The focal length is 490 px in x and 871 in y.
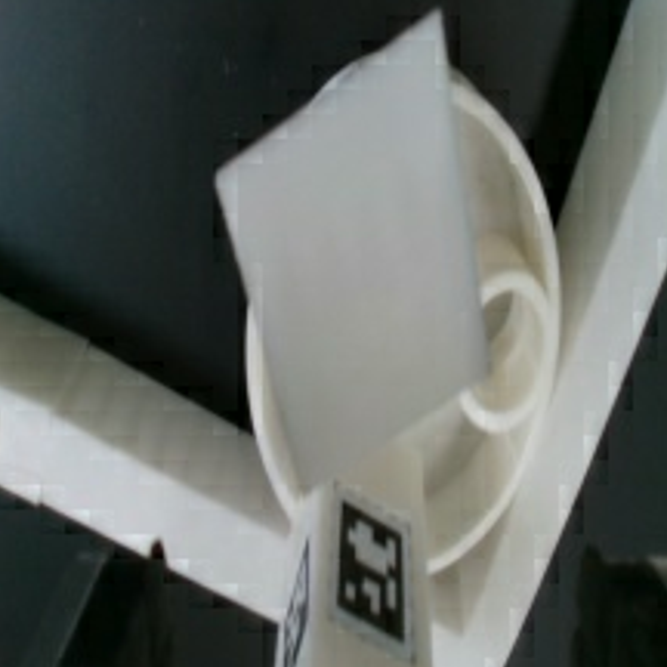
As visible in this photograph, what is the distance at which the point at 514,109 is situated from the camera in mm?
170

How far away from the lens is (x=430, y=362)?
0.266 feet

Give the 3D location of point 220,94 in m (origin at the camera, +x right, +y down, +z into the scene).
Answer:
(-0.038, -0.045, 0.164)

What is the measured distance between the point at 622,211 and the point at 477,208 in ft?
0.14

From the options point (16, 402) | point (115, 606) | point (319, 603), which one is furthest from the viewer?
point (16, 402)

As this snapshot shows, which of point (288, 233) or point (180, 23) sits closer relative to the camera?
point (288, 233)

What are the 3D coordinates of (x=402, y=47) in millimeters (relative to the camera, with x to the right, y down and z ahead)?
(10, -23, 70)

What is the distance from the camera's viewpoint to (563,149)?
174 mm

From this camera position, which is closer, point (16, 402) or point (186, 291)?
point (16, 402)

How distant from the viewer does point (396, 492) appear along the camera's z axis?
15.4 cm

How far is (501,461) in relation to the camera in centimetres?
17.4

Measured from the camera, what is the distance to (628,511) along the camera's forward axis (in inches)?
8.44

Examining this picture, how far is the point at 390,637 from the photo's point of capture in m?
0.13

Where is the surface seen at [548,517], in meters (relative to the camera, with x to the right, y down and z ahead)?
(0.077, 0.037, 0.174)

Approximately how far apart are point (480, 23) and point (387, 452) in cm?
8.6

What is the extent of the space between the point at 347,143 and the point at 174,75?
110 mm

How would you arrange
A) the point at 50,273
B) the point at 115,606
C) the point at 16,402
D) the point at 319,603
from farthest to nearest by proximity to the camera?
the point at 50,273 > the point at 16,402 > the point at 319,603 > the point at 115,606

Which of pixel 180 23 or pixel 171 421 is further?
pixel 171 421

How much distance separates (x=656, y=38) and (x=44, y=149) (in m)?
0.20

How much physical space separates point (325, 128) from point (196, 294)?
0.392 ft

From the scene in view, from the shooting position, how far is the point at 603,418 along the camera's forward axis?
16.5 centimetres

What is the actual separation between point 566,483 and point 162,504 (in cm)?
14.0

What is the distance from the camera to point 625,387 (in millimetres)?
199
